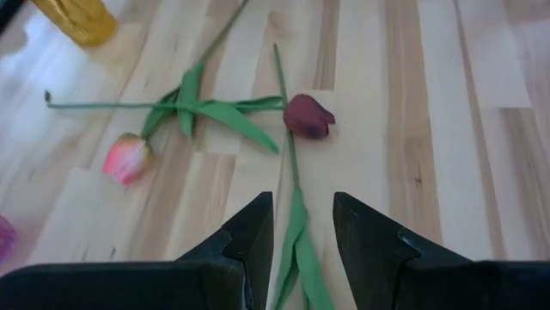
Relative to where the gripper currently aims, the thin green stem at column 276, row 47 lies 1 cm left and 7 cm up.
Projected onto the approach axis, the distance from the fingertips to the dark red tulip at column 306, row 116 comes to 15 cm.
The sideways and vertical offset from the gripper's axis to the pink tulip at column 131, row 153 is 15 cm left and 3 cm down.
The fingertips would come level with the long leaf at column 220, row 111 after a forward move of 18 cm.
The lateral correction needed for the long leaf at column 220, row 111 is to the left.
